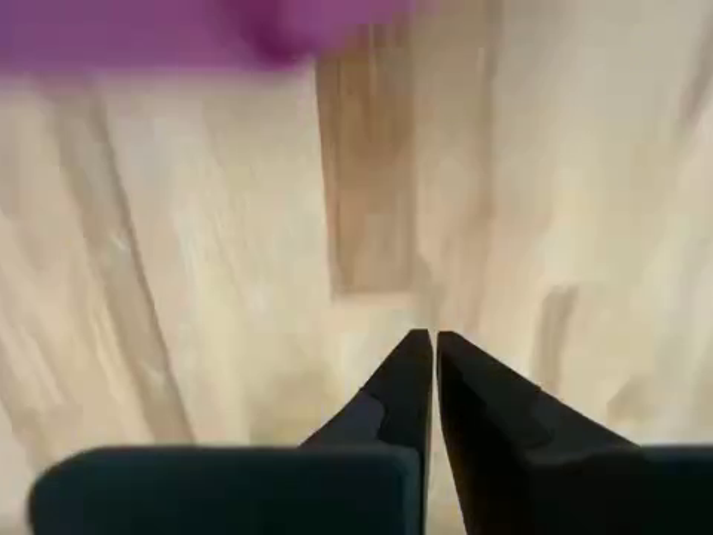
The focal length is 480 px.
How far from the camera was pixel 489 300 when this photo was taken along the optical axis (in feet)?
0.681

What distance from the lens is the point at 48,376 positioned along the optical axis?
0.210 m

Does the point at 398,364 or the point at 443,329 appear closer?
the point at 398,364

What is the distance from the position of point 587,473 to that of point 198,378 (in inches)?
7.75

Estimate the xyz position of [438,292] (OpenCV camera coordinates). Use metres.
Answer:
(0.036, 0.011, 0.204)

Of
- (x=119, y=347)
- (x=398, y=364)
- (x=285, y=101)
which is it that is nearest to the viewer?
(x=398, y=364)

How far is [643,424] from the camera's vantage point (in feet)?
0.813

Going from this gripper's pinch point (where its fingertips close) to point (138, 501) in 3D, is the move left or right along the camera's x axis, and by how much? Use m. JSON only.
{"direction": "left", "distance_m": 0.035}

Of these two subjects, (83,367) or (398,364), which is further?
(83,367)

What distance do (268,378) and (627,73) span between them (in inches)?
7.50

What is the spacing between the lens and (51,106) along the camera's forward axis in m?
0.165

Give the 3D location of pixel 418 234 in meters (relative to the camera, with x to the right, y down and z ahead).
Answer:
(0.025, -0.013, 0.192)

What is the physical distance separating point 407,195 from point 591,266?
9.0 centimetres

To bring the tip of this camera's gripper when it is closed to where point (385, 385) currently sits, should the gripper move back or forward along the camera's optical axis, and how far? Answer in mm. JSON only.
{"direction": "back", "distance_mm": 33}

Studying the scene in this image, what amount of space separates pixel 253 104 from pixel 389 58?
0.049 metres

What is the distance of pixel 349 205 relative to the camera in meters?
0.185

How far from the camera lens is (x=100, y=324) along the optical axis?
0.201 m

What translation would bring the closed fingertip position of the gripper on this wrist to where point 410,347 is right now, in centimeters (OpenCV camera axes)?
(-0.9, -0.5, -1.5)

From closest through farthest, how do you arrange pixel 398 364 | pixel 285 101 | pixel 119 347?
pixel 398 364 < pixel 285 101 < pixel 119 347

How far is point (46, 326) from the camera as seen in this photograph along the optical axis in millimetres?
199

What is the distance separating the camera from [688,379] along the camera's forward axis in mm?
236

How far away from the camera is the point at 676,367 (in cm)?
23.2

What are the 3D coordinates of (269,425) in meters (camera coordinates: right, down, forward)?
(-0.040, 0.075, 0.230)

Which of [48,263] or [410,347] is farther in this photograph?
[48,263]

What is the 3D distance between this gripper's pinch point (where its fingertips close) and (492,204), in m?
0.098

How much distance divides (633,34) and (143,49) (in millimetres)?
167

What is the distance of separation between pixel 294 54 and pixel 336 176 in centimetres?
4.3
